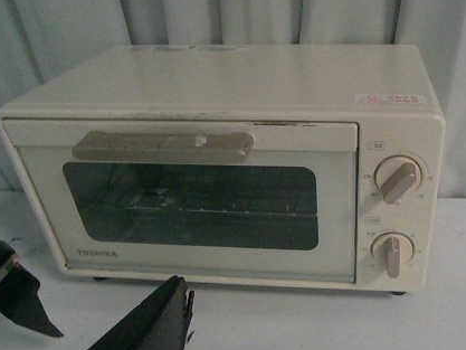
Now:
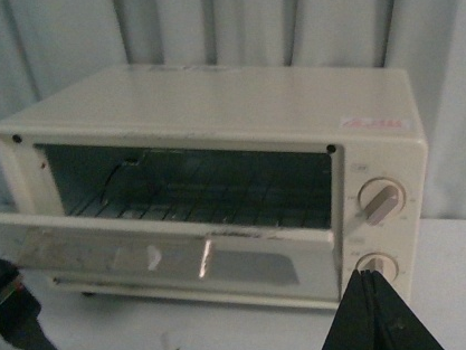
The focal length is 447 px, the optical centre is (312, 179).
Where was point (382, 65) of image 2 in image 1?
[392, 42]
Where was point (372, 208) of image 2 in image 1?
[389, 187]
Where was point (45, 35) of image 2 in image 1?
[46, 15]
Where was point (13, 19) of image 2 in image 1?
[13, 0]
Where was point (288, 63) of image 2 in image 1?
[296, 41]
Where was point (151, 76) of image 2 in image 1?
[156, 56]
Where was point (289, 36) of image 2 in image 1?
[297, 13]
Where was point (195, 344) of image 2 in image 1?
[208, 327]
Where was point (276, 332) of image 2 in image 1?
[290, 314]
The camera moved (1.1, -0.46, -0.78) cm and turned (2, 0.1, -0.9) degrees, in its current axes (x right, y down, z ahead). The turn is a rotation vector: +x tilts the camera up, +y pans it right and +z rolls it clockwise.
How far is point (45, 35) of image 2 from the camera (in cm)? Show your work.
In image 1: (46, 15)
Lens distortion: small
With the camera's turn undone = (46, 15) rotated by (-2, -0.1, 0.9) degrees = (51, 28)
Disparity in y = 28 - 35 = -7 px, too small to triangulate
Depth by eye ≈ 50.0 cm
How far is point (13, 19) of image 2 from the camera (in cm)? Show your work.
In image 1: (13, 0)
Lens distortion: small
With the camera's turn undone = (13, 0) rotated by (-2, -0.1, 0.9) degrees = (19, 13)
Disparity in x = 19 - 13 = 6 px, too small to triangulate
Depth by eye ≈ 50.9 cm
